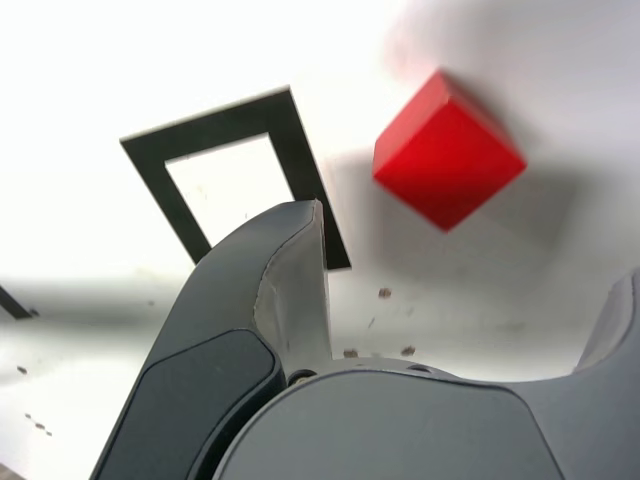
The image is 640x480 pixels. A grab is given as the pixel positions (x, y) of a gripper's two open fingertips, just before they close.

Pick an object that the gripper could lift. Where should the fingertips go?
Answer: [[387, 194], [504, 73]]

